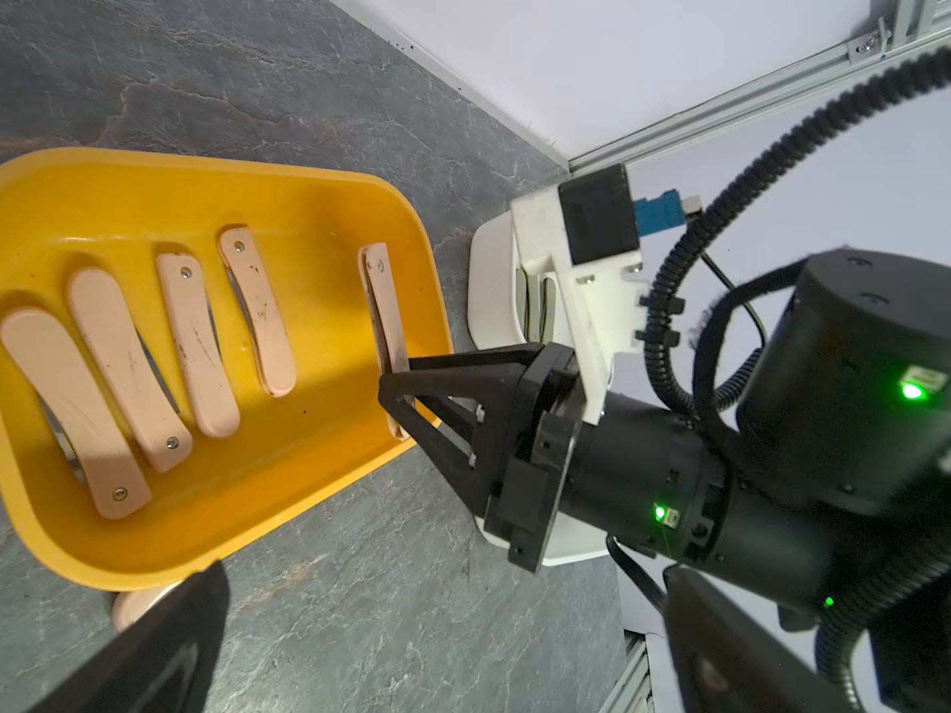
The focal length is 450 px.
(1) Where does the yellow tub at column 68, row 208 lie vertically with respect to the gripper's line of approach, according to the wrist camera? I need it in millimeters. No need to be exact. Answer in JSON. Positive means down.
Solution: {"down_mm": -48}
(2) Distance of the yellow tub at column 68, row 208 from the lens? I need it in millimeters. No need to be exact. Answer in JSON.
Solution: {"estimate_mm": 198}
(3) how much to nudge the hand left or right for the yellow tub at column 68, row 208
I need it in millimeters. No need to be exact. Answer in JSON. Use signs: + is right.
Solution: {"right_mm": -160}
